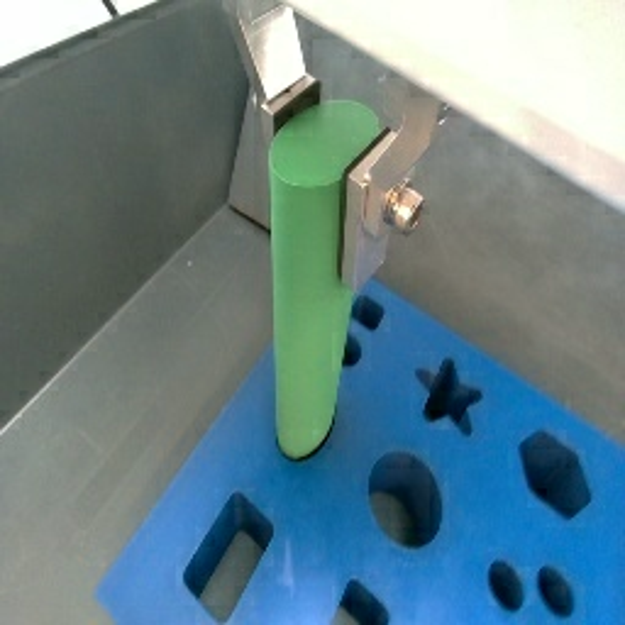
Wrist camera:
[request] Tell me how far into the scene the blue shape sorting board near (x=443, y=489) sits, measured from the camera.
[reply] About 22.1 cm.
